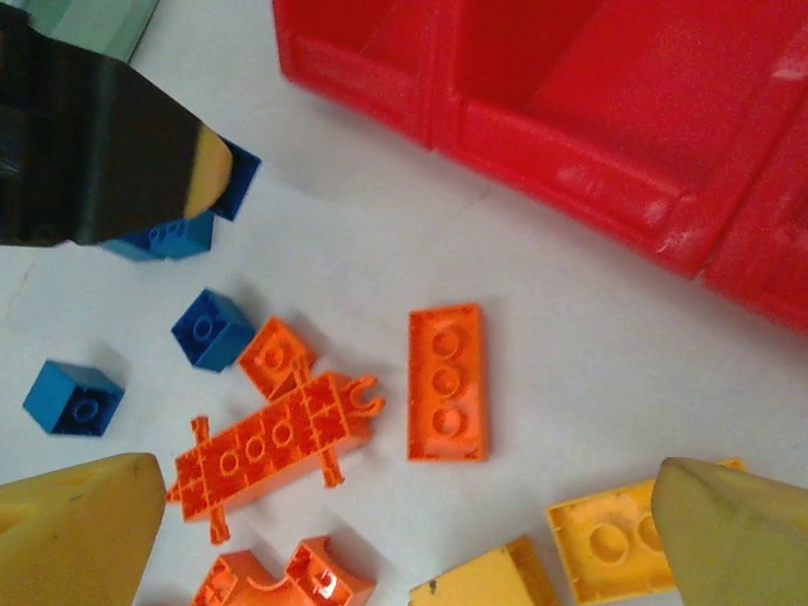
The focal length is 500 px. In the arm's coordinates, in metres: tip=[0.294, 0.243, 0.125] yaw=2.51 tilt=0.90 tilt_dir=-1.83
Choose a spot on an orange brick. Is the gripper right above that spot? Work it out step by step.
Orange brick: at (447, 423)
Going straight down, the gripper lands at: (529, 482)
Gap right in the picture ≈ -0.030 m
Gap up in the picture ≈ 0.023 m
Picture right, in the arm's axes = (cos(yaw), sin(yaw)) = (cos(2.51), sin(2.51)) = (-0.807, 0.590)
Picture up, in the arm's axes = (-sin(yaw), cos(yaw)) = (-0.590, -0.807)
Move = gap right × picture right + gap up × picture up = -0.030 × (-0.807, 0.590) + 0.023 × (-0.590, -0.807) = (0.011, -0.036) m
Goal = tip + move = (0.294, 0.243) + (0.011, -0.036) = (0.305, 0.207) m
Length of the move = √(0.011² + (-0.036)²) = 0.038 m
Lined up (within 0.02 m)? 0.038 ≥ 0.02, so no
